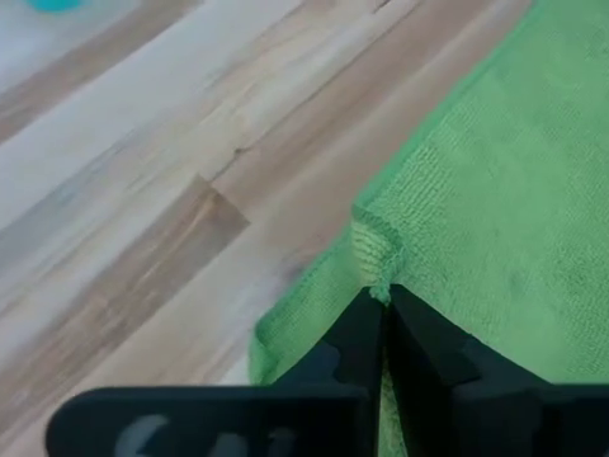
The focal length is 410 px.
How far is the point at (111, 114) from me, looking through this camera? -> 23.6 cm
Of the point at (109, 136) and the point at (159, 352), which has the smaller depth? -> the point at (159, 352)
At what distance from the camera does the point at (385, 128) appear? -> 22.4 cm
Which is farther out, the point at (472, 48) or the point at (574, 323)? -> the point at (472, 48)
